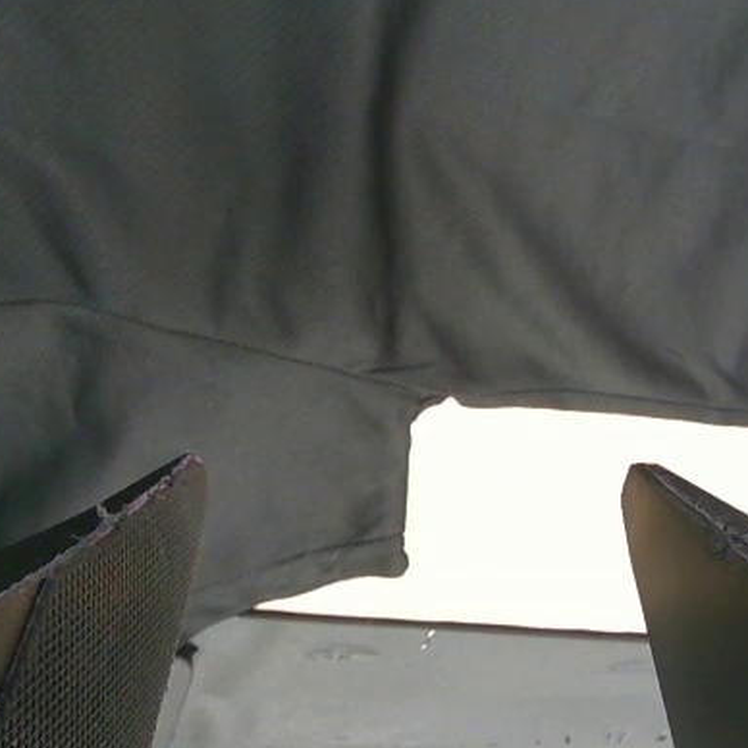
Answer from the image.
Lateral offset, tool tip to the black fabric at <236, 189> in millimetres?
left by 45 millimeters
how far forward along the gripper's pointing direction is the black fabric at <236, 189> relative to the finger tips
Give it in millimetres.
~72 millimeters
